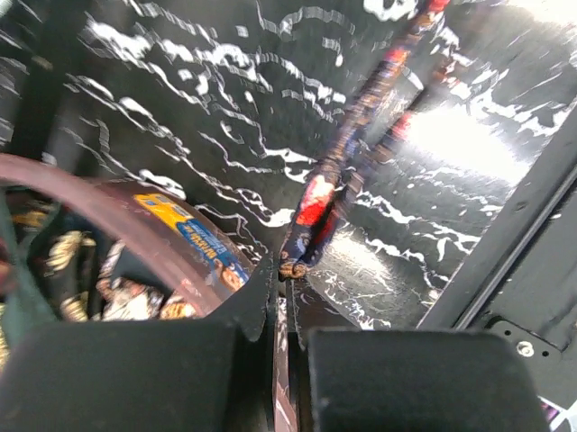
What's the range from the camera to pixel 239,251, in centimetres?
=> 35.2
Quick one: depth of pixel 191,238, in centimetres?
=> 28.6
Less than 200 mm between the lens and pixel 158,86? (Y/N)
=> N
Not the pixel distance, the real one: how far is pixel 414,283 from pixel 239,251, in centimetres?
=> 17.7
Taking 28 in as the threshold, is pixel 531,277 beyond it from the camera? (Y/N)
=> N
